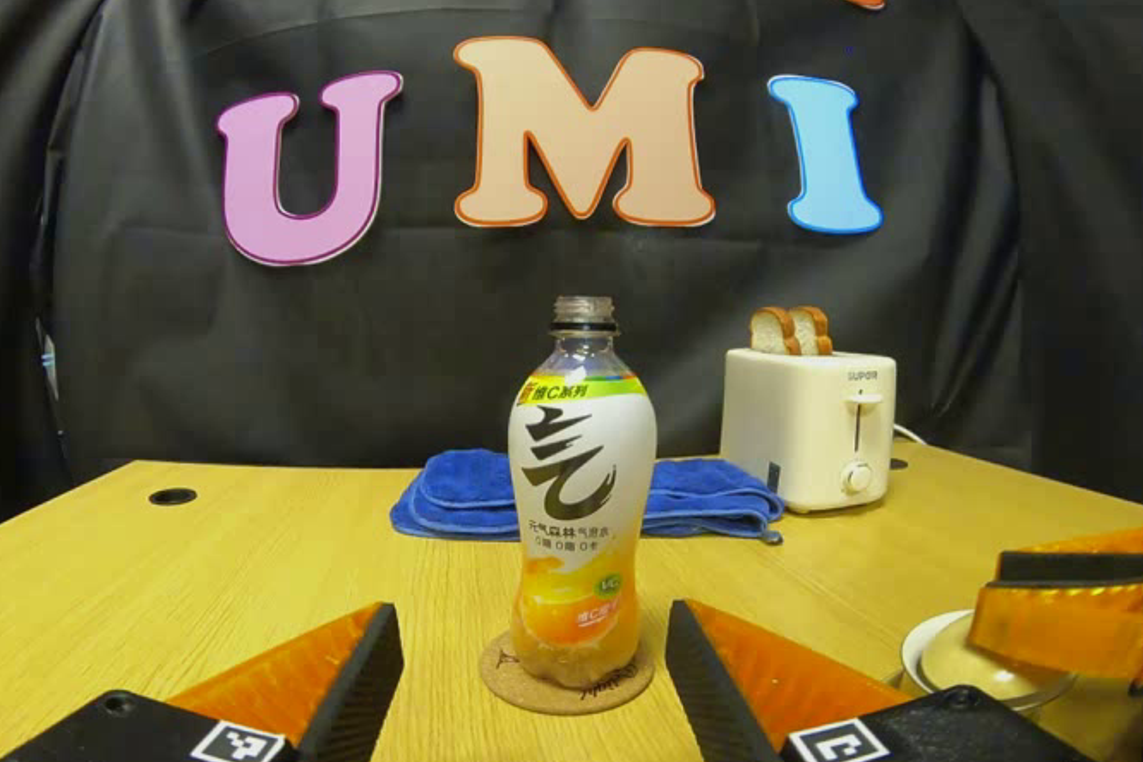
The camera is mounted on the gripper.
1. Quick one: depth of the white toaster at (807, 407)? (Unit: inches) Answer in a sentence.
I'd say 17.6 in.
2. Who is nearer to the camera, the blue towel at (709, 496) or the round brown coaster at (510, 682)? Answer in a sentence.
The round brown coaster is closer.
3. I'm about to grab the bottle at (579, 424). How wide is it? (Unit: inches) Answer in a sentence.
It's about 2.1 in across.
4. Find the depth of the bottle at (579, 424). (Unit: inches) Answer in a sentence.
It's 7.9 in away.
